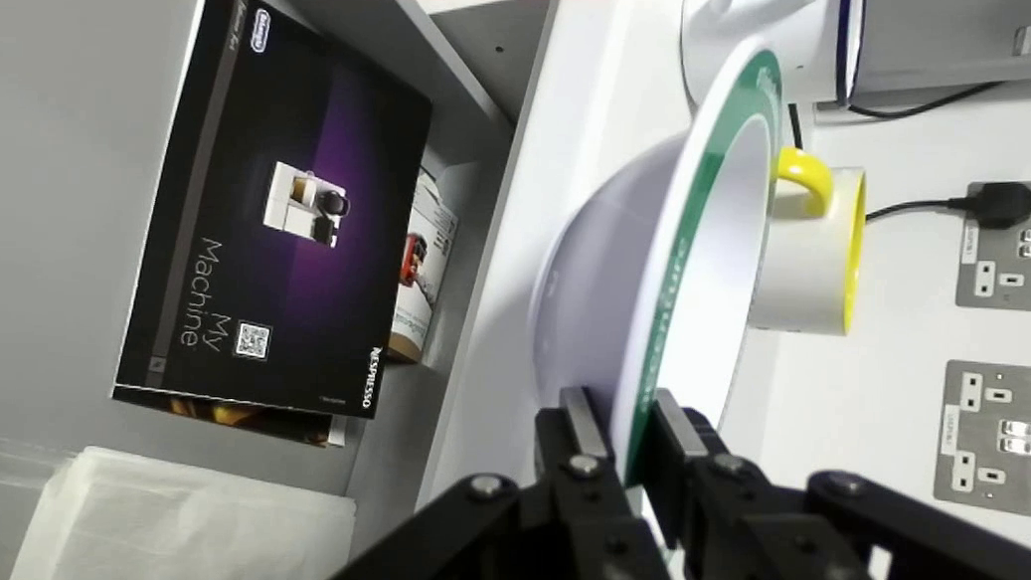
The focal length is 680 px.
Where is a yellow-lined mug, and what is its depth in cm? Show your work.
Pixel: (808, 275)
Edge pixels: (798, 331), (829, 168)
Span in pixels = sqrt((829 - 798)^2 + (331 - 168)^2) = 166 px
Actual span: about 7.7 cm
Depth = focal length * actual span / span in pixels = 680 * 7.7 / 166 = 31.5 cm
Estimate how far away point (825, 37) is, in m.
0.328
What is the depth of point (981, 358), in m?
0.693
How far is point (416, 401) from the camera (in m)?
0.476
